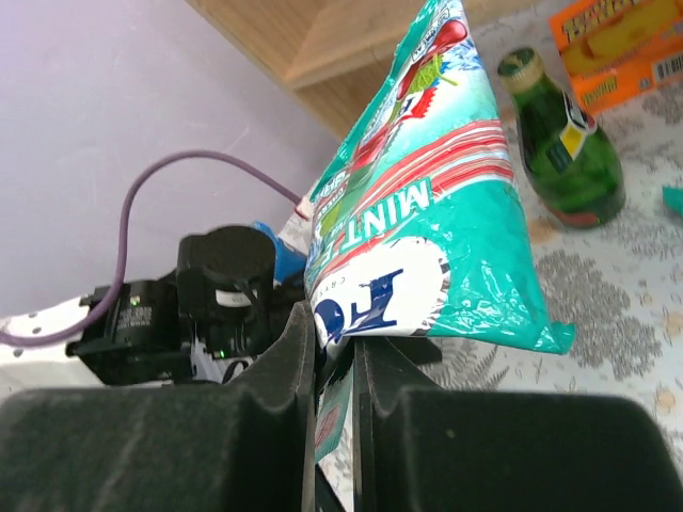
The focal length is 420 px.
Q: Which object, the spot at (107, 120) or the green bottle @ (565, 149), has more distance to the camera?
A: spot at (107, 120)
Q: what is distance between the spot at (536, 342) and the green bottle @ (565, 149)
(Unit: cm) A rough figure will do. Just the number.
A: 27
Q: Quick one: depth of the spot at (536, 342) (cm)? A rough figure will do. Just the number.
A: 9
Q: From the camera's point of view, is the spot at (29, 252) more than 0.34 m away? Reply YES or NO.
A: YES.
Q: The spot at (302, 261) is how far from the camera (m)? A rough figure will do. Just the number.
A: 0.56
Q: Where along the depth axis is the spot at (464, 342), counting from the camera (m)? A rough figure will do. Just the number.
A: 0.42
